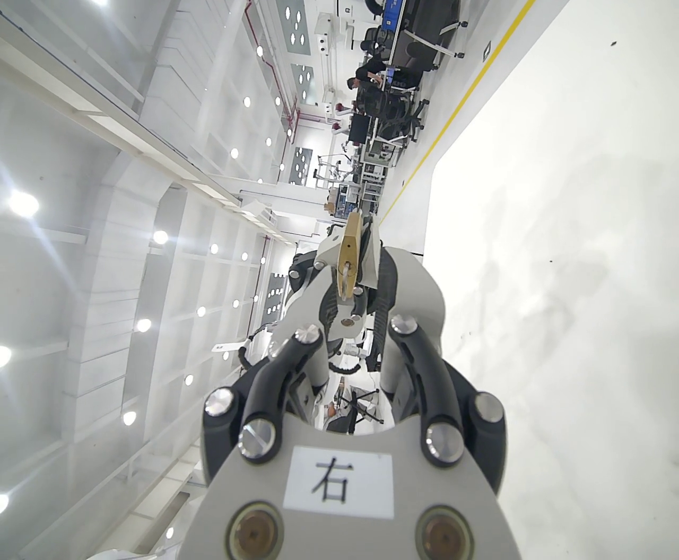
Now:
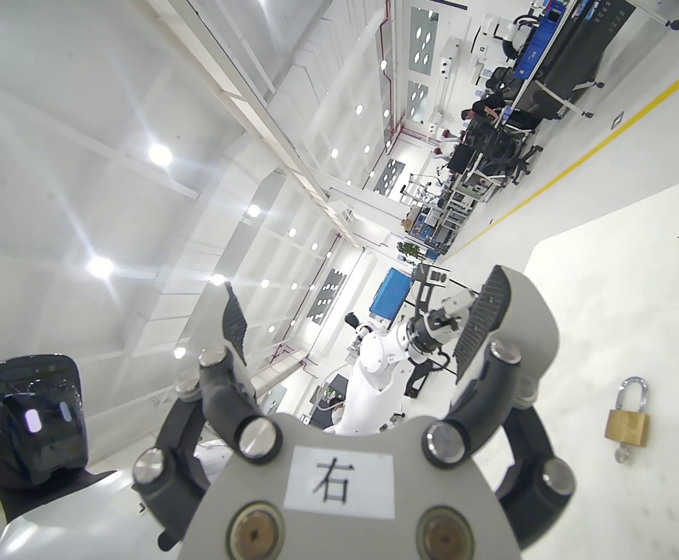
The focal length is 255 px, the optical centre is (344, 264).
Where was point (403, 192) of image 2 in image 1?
[316, 176]
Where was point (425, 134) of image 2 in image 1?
[323, 116]
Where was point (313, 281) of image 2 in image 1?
[255, 292]
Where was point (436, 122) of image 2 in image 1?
[330, 102]
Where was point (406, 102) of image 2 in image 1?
[295, 86]
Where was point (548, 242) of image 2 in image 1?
[441, 159]
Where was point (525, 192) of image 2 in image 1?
[424, 147]
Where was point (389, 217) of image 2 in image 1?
[311, 205]
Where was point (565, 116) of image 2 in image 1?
[441, 64]
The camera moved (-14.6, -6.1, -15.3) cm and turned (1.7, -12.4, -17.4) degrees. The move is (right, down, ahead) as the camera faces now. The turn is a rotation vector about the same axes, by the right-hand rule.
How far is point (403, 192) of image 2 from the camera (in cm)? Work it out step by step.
Same point in image 1: (316, 176)
Lens distortion: small
Corrected for the turn = (316, 176) rotated by (-1.7, 12.4, 17.4) degrees = (397, 187)
Disparity in x = 397 - 403 = -6 px, too small to triangulate
Estimated depth ~ 678.1 cm
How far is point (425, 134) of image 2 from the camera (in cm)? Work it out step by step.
Same point in image 1: (323, 116)
Lens distortion: small
Corrected for the turn = (323, 116) rotated by (-1.7, 12.4, 17.4) degrees = (422, 131)
Disparity in x = 422 - 425 = -3 px, too small to triangulate
Estimated depth ~ 722.1 cm
